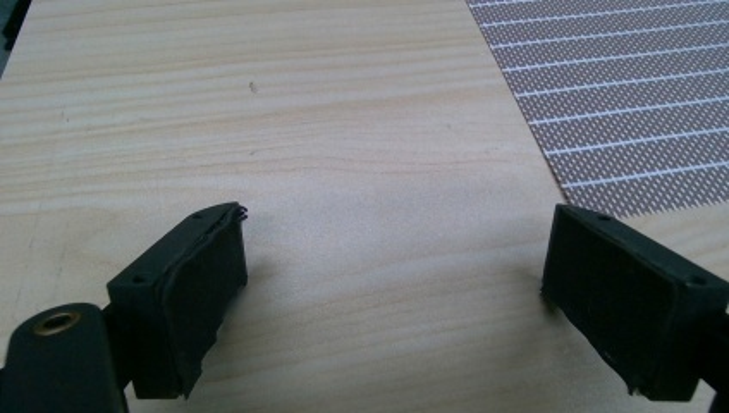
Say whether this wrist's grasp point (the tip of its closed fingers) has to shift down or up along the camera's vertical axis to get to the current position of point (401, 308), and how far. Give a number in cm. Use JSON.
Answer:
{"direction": "down", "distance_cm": 1.9}

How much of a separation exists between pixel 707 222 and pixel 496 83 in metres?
0.077

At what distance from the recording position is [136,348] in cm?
6.0

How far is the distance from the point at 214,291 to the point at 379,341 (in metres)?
0.042

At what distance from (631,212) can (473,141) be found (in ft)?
0.167

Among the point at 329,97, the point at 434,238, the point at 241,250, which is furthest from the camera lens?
the point at 329,97

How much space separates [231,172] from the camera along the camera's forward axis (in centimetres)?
11.6

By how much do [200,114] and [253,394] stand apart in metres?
0.091

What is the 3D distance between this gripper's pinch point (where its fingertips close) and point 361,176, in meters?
0.020

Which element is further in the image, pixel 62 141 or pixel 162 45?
pixel 162 45

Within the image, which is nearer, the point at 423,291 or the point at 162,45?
the point at 423,291

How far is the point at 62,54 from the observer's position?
5.59 inches

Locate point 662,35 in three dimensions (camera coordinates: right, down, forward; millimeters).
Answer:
(119, -68, 148)

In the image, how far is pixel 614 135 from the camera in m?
0.124

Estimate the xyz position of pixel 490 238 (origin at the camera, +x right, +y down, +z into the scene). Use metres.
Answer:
(0.036, 0.009, 0.106)

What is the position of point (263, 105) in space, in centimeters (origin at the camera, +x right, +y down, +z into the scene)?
(-3.5, -3.5, 13.0)

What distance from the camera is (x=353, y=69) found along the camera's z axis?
0.138 meters

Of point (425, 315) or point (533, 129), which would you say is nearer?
point (425, 315)

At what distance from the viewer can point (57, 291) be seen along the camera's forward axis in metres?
0.098

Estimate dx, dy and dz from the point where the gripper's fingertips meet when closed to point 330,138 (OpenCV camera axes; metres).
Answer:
(-0.021, -0.030, 0.010)

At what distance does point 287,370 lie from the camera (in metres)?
0.090

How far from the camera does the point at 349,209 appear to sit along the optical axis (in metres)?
0.111

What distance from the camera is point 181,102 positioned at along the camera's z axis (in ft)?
0.428

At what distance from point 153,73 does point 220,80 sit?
26mm

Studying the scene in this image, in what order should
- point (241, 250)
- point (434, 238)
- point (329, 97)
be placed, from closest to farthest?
point (241, 250)
point (434, 238)
point (329, 97)

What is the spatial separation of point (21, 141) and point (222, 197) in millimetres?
73

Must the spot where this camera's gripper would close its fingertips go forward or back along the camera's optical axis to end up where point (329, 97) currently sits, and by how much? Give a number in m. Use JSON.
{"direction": "forward", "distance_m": 0.018}
